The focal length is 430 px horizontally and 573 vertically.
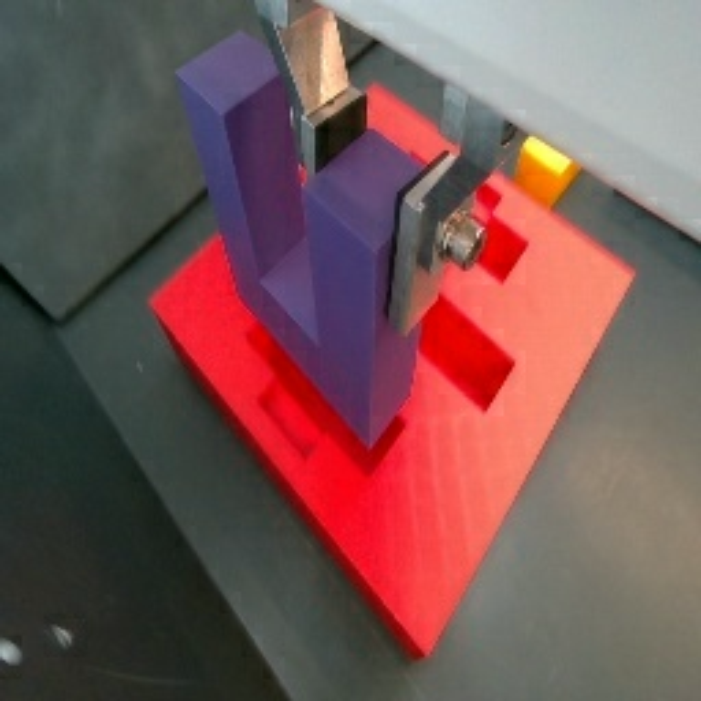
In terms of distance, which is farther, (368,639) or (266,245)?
(368,639)

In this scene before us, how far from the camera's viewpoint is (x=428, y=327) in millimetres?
307

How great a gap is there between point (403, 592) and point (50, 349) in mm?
278

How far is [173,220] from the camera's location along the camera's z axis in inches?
14.95

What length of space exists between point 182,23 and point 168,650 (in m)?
0.363

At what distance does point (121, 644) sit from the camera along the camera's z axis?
173mm

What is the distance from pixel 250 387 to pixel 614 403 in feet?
0.833

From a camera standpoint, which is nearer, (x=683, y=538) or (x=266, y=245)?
(x=266, y=245)

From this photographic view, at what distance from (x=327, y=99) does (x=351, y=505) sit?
0.153 m

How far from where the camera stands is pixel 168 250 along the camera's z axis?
1.213 feet

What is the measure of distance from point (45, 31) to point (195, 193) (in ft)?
0.436

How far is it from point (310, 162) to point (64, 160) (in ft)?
0.961

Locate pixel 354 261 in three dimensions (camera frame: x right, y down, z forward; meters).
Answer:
(0.004, -0.021, 0.129)

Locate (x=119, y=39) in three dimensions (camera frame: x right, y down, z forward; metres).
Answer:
(-0.180, -0.190, 0.342)

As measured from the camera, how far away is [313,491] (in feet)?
0.756

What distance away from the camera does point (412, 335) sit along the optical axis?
17.0 centimetres

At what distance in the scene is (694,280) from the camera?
1.125ft

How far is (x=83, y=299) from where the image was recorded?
346 mm

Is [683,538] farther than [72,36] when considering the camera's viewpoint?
No

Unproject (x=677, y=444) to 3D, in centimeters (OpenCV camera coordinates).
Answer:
(23.0, 4.7, 29.1)

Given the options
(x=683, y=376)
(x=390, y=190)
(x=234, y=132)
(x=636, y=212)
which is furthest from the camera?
(x=636, y=212)

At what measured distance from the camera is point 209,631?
0.745 ft

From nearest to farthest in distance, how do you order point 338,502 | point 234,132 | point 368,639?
point 234,132
point 338,502
point 368,639
